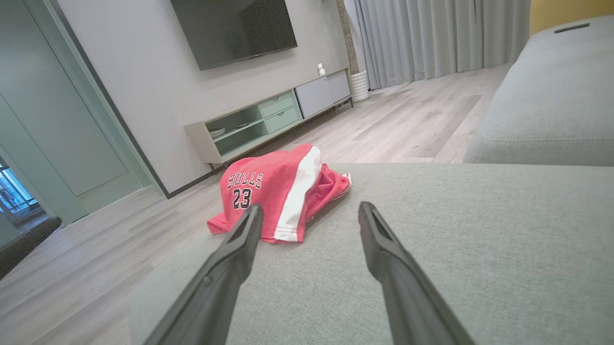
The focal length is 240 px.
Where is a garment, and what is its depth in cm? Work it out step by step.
Pixel: (282, 180)
Edges: (220, 181), (331, 200)
Span in pixels = √((331 - 220)² + (200 - 181)²) = 113 px
Physical span ≈ 17.7 cm
Distance = focal length × physical span / span in pixels = 240 × 17.7 / 113 = 37.6 cm
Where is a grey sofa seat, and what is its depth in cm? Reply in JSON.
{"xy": [547, 126], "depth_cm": 44.6}
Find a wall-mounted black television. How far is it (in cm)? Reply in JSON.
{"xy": [237, 30], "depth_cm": 219.1}
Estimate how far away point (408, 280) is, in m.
0.07
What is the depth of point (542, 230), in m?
0.21
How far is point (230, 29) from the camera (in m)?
2.15
